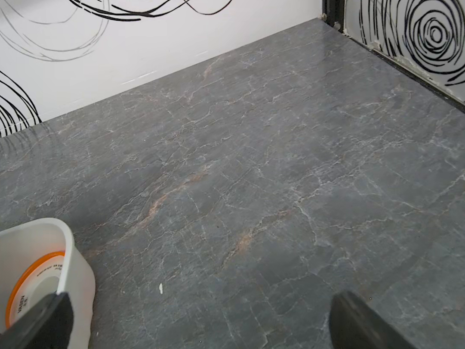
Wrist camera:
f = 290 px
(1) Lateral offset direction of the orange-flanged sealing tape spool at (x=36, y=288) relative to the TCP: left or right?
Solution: left
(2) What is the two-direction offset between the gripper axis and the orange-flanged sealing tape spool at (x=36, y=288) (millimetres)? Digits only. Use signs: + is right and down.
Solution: [-152, 144]
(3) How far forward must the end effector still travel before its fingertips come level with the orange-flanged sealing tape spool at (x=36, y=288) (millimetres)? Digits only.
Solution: 119
